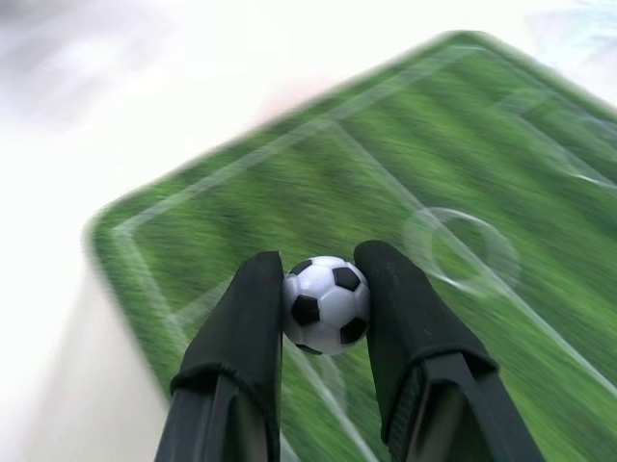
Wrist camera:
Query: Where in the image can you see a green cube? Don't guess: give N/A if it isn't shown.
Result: N/A
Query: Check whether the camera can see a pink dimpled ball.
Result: nope
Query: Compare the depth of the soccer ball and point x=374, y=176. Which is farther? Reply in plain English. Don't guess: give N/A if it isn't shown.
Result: Comparing point x=374, y=176 and the soccer ball, the more distant object is point x=374, y=176.
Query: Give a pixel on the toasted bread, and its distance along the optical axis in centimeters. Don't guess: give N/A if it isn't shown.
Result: N/A
